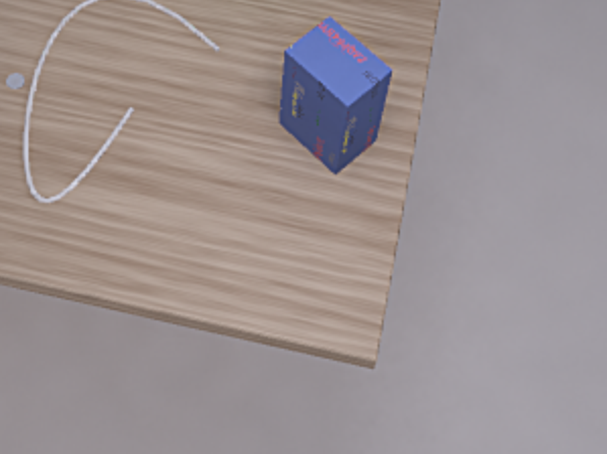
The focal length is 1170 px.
Query: Could you estimate how far the box at <333, 94> is from the camera?
[a] 0.55 meters
[b] 1.71 meters
[c] 0.80 meters
[d] 1.17 meters
Result: [d] 1.17 meters
Query: What is the direct line distance between the box at <333, 94> and point <153, 292>?
[a] 0.28 meters
[b] 0.16 meters
Result: [a] 0.28 meters
Query: If I drew a straight line from point <301, 96> to point <536, 252>, how long would it be?
[a] 0.47 meters
[b] 0.89 meters
[c] 0.25 meters
Result: [b] 0.89 meters
Query: Estimate depth: point <536, 252>.
[a] 4.24 meters
[b] 0.96 meters
[c] 2.01 meters
Result: [c] 2.01 meters
Query: How much more distant than point <366, 128> is point <311, 442>?
[a] 1.24 meters
[b] 0.28 meters
[c] 2.63 meters
[d] 0.59 meters
Result: [d] 0.59 meters
